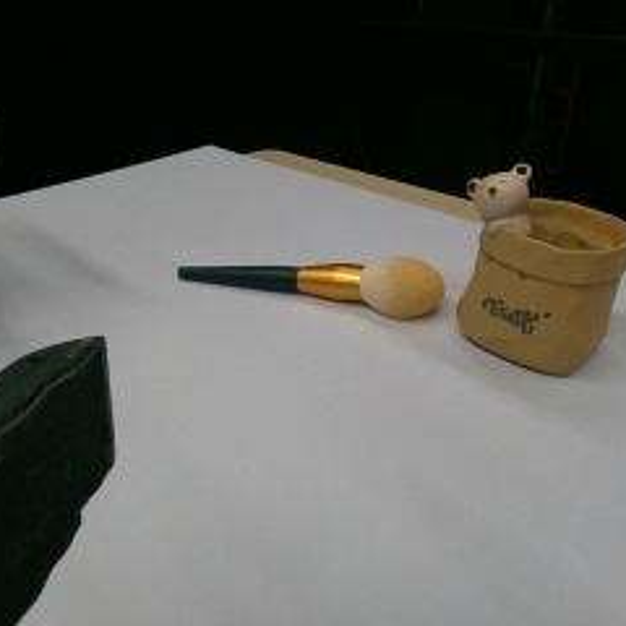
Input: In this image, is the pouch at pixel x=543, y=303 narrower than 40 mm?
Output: No.
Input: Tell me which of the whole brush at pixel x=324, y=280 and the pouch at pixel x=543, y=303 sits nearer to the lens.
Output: The pouch.
